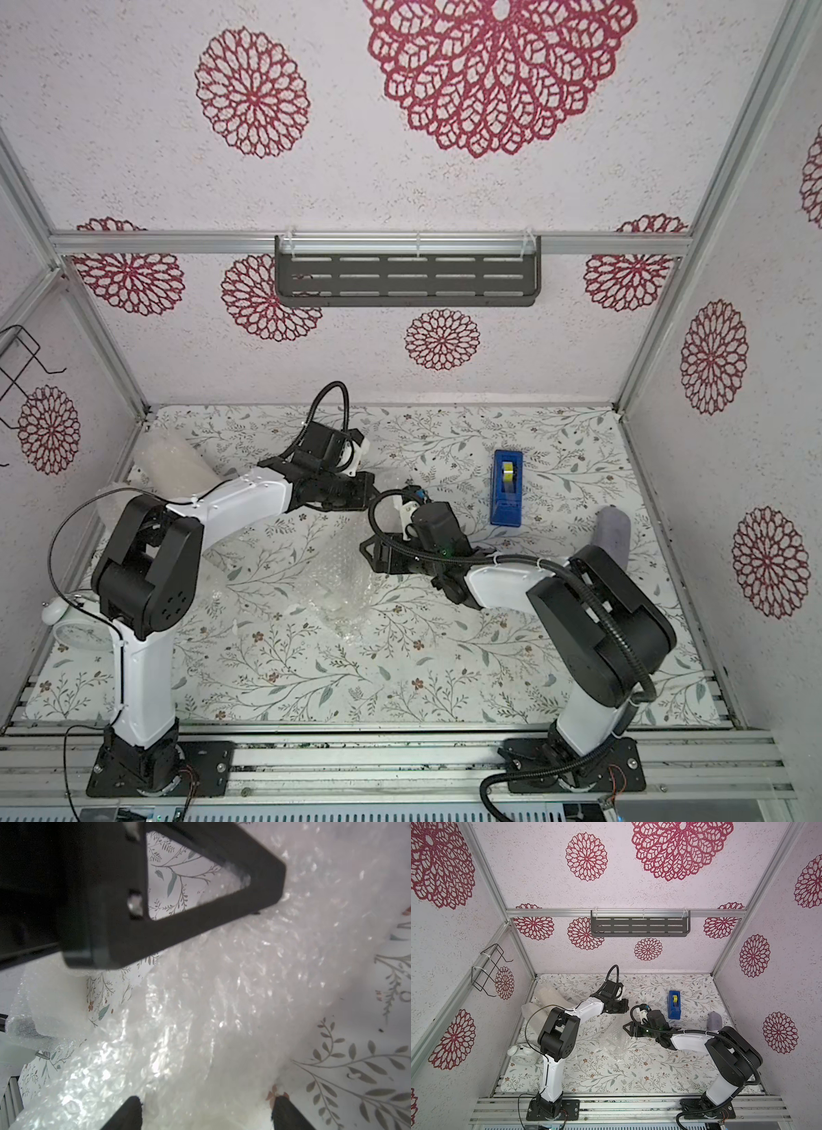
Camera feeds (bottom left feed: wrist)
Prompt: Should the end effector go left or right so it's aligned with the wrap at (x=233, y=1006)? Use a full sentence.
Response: The lateral correction needed for the wrap at (x=233, y=1006) is to the right.

